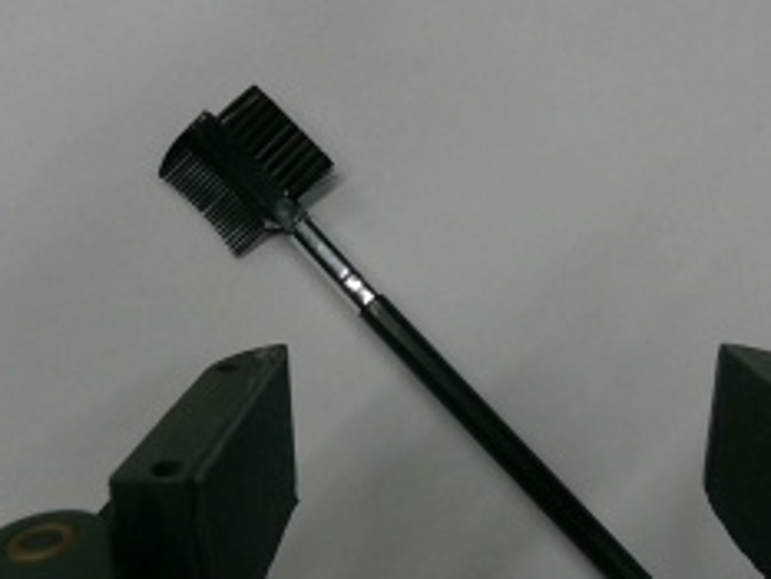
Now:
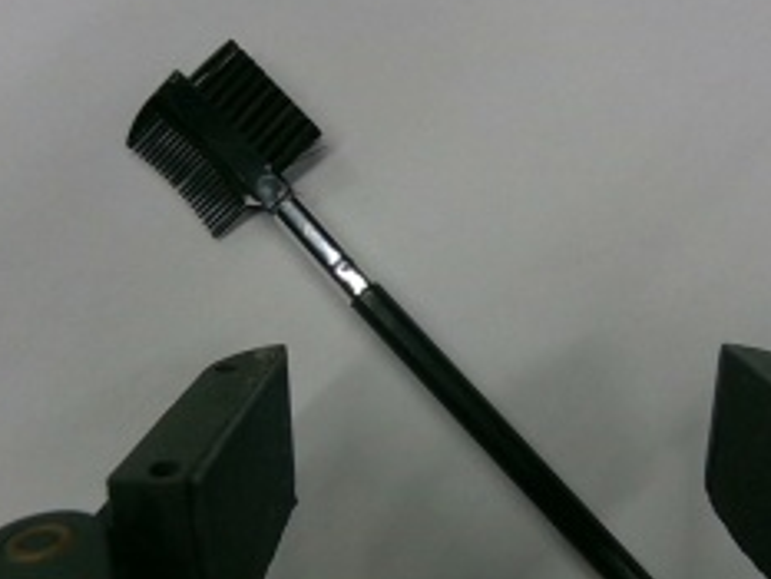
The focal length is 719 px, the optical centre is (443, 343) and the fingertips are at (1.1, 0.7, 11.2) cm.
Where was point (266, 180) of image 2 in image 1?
[284, 204]
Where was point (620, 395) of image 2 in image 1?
[607, 394]
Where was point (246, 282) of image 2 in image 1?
[263, 296]
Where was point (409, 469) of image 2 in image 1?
[410, 468]
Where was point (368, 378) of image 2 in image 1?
[373, 382]
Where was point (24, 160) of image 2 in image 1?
[66, 190]
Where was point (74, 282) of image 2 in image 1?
[106, 297]
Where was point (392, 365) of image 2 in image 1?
[395, 369]
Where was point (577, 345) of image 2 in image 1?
[569, 349]
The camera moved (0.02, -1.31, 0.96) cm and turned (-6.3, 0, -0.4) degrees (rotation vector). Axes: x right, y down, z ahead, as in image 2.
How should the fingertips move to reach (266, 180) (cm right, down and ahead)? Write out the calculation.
Match in image 1: (284, 204)
Lens distortion: small
Corrected for the turn = (284, 204) rotated by (6.3, 0, 0.4) degrees = (281, 119)
Parallax in y = 119 - 180 = -61 px
Pixels from centre = 119 - 343 = -224 px
Depth = (focal length × move down - pixels from centre × move ahead) / parallax = (719 × (-1.31) - (-224) × 0.96) / (-61) = (-941.89 - (-215.04)) / (-61) = -726.85 / (-61) = 11.9 cm
Right of the camera = (x - centre x) × depth / focal length = (266 - 443) × 11.9 / 719 = -2.9 cm
Down from the camera = (y - centre y) × depth / focal length = (180 - 343) × 11.9 / 719 = -2.7 cm
Offset = (right, down, depth) - fingertips = (-2.9, -2.7, 11.9) - (1.1, 0.7, 11.2) = (-4.0, -3.4, 0.7) cm
Between the fingers? no
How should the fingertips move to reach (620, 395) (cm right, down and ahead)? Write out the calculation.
Match in image 1: (607, 394)
Lens distortion: small
Corrected for the turn = (607, 394) rotated by (6.3, 0, 0.4) degrees = (607, 316)
Parallax in y = 316 - 395 = -79 px
Pixels from centre = 316 - 343 = -27 px
Depth = (focal length × move down - pixels from centre × move ahead) / parallax = (719 × (-1.31) - (-27) × 0.96) / (-79) = (-941.89 - (-25.92)) / (-79) = -915.97 / (-79) = 11.6 cm
Right of the camera = (x - centre x) × depth / focal length = (620 - 443) × 11.6 / 719 = 2.9 cm
Down from the camera = (y - centre y) × depth / focal length = (395 - 343) × 11.6 / 719 = 0.8 cm
Offset = (right, down, depth) - fingertips = (2.9, 0.8, 11.6) - (1.1, 0.7, 11.2) = (1.8, 0.1, 0.4) cm
Between the fingers? yes
